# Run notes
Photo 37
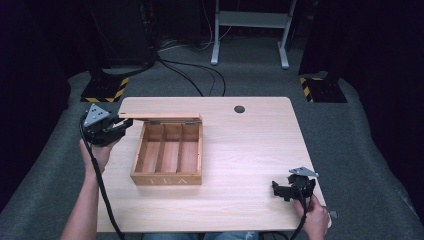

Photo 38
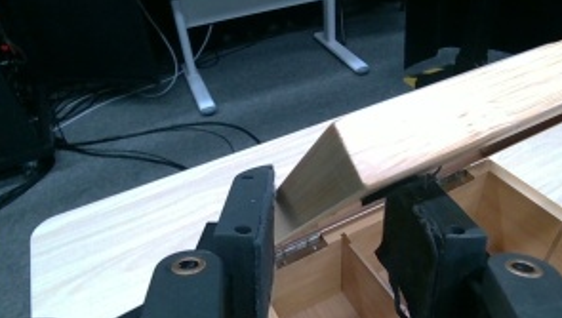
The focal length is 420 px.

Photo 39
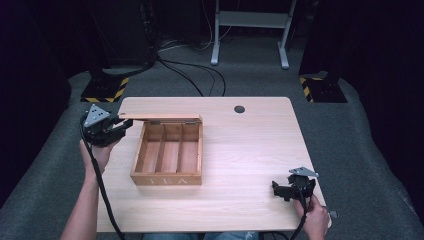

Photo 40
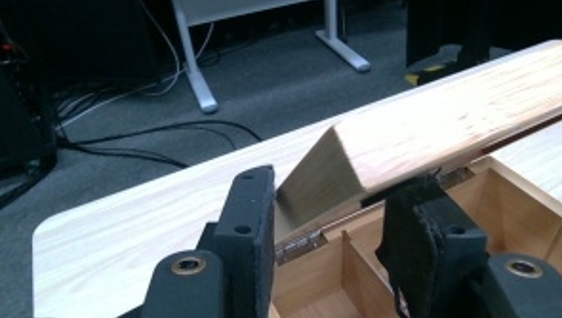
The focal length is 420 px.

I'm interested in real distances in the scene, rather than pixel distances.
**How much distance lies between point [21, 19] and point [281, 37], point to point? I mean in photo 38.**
around 1.28 m

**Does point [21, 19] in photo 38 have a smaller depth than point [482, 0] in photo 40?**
no

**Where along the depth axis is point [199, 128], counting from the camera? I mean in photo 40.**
around 1.75 m

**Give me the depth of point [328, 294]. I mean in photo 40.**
around 0.32 m

